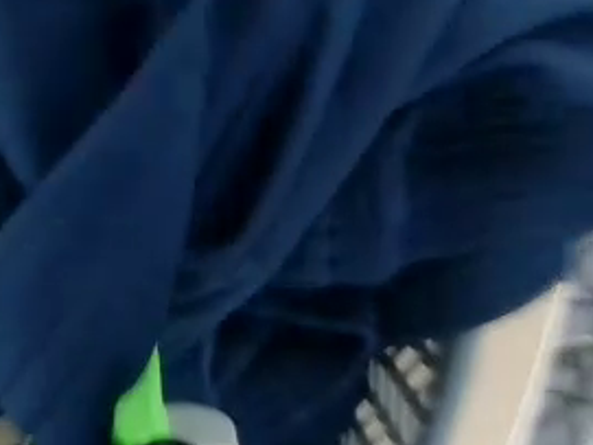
how far away is point (405, 421) from the camera in this shot
A) 53.9 cm
B) 221.4 cm
C) 109.2 cm
D) 26.6 cm
=> D
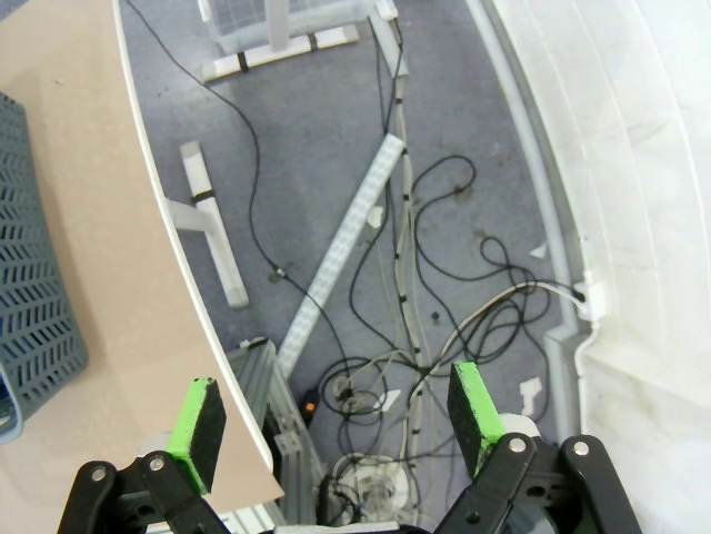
how far away is point (88, 428) from the camera in this shot
A) 31.7 cm
B) 54.1 cm
=> A
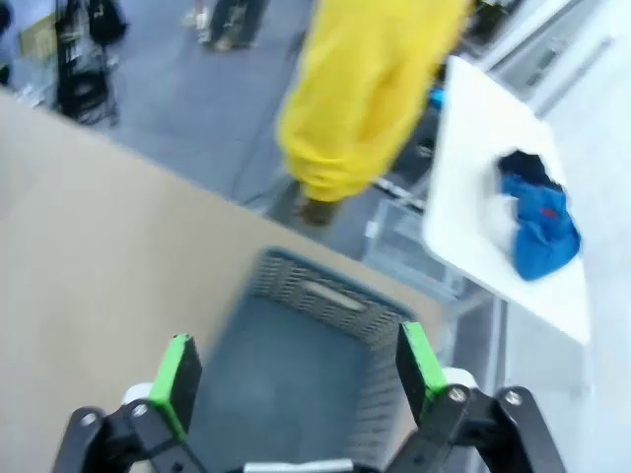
how far away is the white side table located at (468, 186) from the camera in this shot
A) 165.0 cm
B) 84.4 cm
=> B
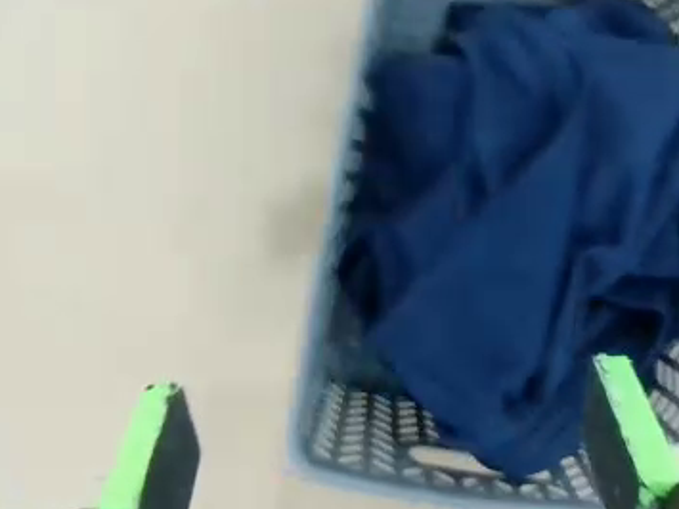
how far away is point (511, 79) from the camera in this shot
A) 16.1 cm
B) 30.1 cm
C) 56.5 cm
=> B
